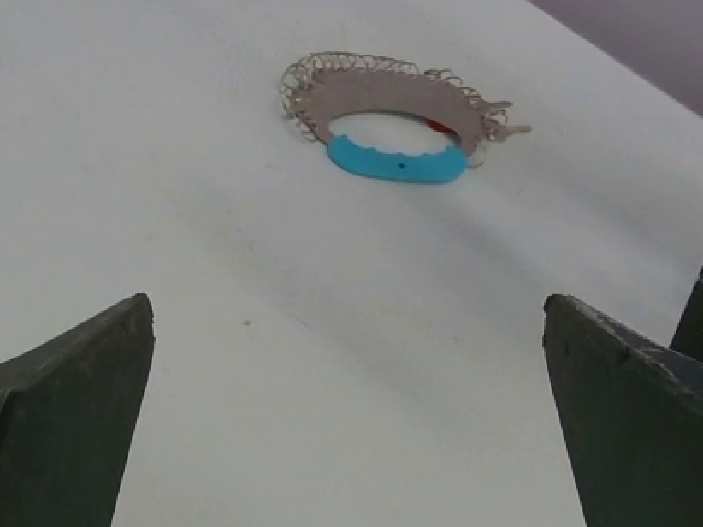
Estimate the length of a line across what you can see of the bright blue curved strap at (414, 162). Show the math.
Real span ≈ 11.7 cm
Edge pixels: (330, 154), (466, 167)
Apparent span = √((466 - 330)² + (167 - 154)²) = 137 px
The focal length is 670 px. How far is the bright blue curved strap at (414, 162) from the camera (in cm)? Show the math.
Depth = focal length × real span / apparent span = 670 × 11.7 / 137 = 57.2 cm
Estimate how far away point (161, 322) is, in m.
0.412
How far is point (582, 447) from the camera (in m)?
0.126
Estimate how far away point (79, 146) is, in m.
0.471
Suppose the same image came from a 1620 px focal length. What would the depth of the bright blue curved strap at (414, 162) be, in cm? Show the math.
Depth = focal length × real span / apparent span = 1620 × 11.7 / 137 = 138.4 cm
